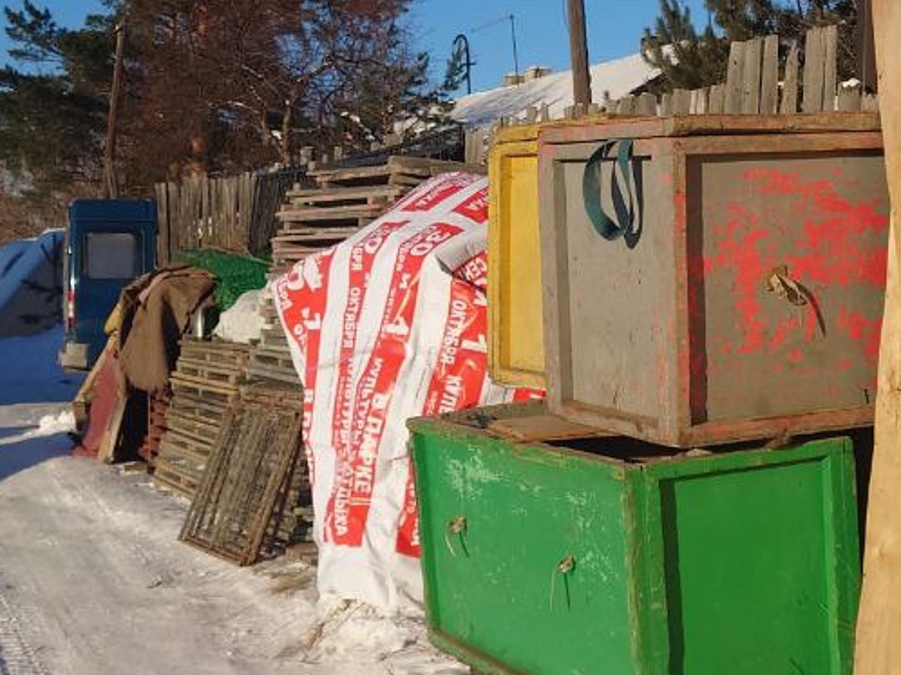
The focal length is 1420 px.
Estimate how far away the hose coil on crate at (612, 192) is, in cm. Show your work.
Edges: (613, 139), (613, 241)
True span ~ 34.6 cm
Span in the image = 241 - 139 = 102 px
Distance from the camera = focal length * true span / span in the image = 1420 * 34.6 / 102 = 481.7 cm
